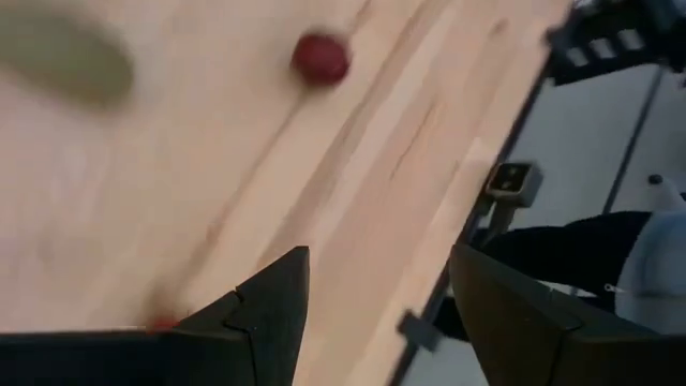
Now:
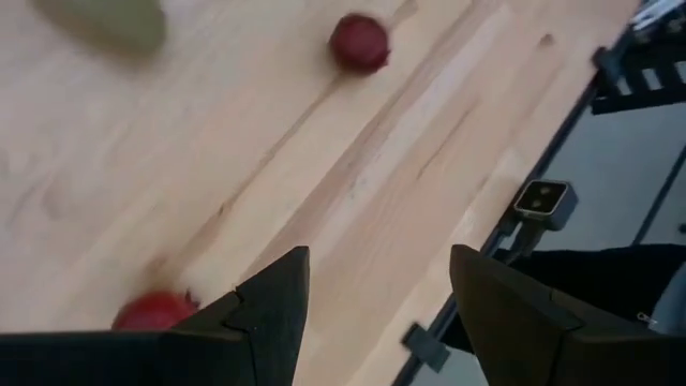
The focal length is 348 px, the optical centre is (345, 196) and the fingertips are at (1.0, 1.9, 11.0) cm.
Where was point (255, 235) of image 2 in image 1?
[248, 247]
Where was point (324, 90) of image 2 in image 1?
[293, 106]
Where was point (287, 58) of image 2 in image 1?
[254, 82]
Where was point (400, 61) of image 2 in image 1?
[362, 66]
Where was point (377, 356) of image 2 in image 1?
[376, 347]
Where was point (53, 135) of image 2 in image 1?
[36, 188]
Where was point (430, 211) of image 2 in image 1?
[409, 204]
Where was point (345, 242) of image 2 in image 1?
[334, 242]
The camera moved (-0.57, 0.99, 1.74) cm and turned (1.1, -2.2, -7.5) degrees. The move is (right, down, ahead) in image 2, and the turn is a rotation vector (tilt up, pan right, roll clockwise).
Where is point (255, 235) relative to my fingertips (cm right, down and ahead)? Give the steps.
Same point in image 1: (248, 247)
Lens distortion: small
Without the rotation = (248, 247) rotated by (-1.1, 2.2, 7.5) degrees = (256, 241)
Shift in y = 241 - 235 = 6 px, too small to triangulate
Estimated depth ~ 27.3 cm
Right of the camera = (x - centre x) * depth / focal length = (255 - 345) * 27.3 / 348 = -7.1 cm
Down from the camera = (y - centre y) * depth / focal length = (235 - 196) * 27.3 / 348 = 3.1 cm
From the fingertips = (right, down, depth) - fingertips = (-7.1, 3.1, 27.3) - (1.0, 1.9, 11.0) = (-8.1, 1.2, 16.3) cm
Between the fingers? no
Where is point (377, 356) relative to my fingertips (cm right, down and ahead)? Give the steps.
Same point in image 1: (376, 347)
Lens distortion: small
Without the rotation = (376, 347) rotated by (-1.1, 2.2, 7.5) degrees = (369, 359)
Shift in x = 369 - 377 = -8 px, too small to triangulate
Estimated depth ~ 32.9 cm
Right of the camera ~ 3.1 cm
Down from the camera ~ 15.3 cm
From the fingertips = (right, down, depth) - fingertips = (3.1, 15.3, 32.9) - (1.0, 1.9, 11.0) = (2.1, 13.4, 21.9) cm
Between the fingers? no
